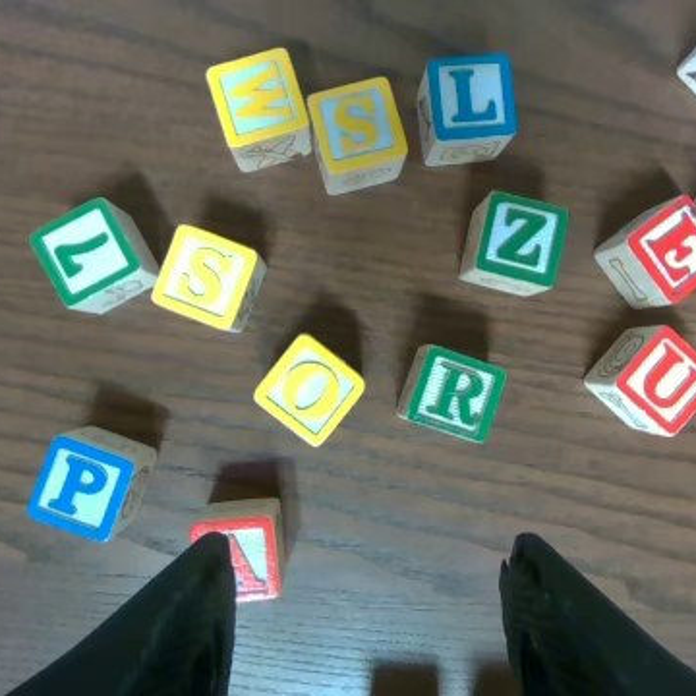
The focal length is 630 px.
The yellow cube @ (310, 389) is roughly 29 millimeters across.
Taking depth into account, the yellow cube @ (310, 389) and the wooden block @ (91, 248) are 90 millimeters apart.
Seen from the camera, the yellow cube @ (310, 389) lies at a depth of 219 millimeters.
